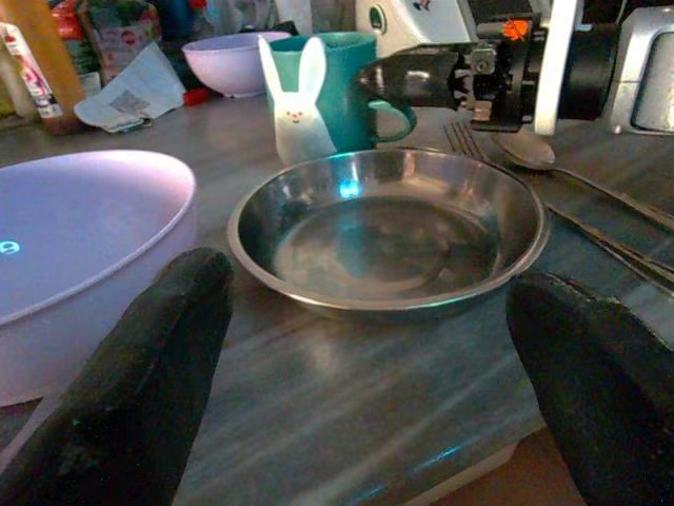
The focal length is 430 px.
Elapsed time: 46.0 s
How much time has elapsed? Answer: 46.0 s
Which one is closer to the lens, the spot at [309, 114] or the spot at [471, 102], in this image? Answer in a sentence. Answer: That would be the spot at [471, 102].
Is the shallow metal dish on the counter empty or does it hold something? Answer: The metal dish is empty.
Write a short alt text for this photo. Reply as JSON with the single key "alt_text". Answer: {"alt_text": "A robot gripper's dark fingers in front of a shallow metal dish on a grey countertop, with lilac bowls, a teal mug and cutlery nearby."}
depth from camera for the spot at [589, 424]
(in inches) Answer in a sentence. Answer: It's 2.8 inches away.
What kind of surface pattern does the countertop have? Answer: Grey with streaks
